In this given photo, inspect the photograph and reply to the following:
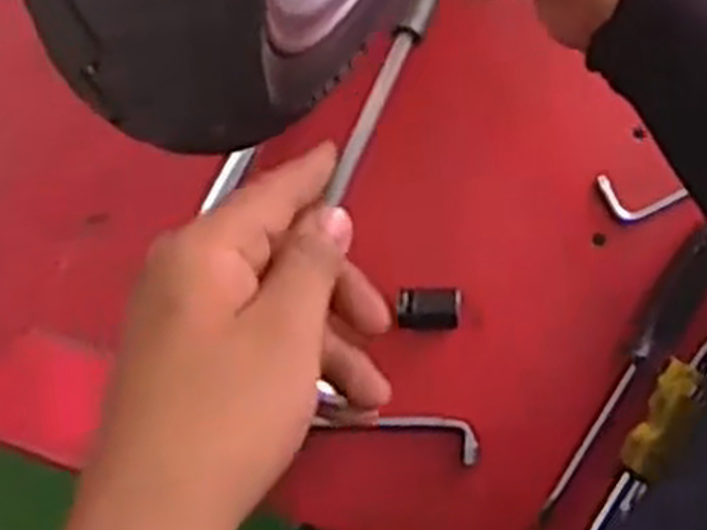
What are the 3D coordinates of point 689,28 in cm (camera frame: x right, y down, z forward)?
(13.1, -9.3, 43.3)

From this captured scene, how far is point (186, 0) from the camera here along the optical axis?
0.370 metres

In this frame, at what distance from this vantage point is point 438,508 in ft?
2.345

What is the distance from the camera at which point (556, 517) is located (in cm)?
70.8

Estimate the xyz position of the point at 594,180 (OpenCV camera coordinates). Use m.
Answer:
(0.154, -0.054, 0.724)

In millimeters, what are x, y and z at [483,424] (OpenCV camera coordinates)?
(83, 100, 723)

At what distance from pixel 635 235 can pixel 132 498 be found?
1.453ft

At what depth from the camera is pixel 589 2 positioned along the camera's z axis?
458 mm

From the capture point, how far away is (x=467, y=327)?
721mm

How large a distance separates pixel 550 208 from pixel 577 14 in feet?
0.904

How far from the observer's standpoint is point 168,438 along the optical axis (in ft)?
1.189

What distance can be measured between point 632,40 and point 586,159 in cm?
27.6

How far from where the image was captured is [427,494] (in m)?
0.716

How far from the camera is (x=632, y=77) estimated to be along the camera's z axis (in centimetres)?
46.1

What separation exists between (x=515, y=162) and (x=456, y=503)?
8.52 inches

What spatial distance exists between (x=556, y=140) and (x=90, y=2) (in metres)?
0.411

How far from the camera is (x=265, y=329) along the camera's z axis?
0.373 metres

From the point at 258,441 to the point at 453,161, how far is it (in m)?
0.395
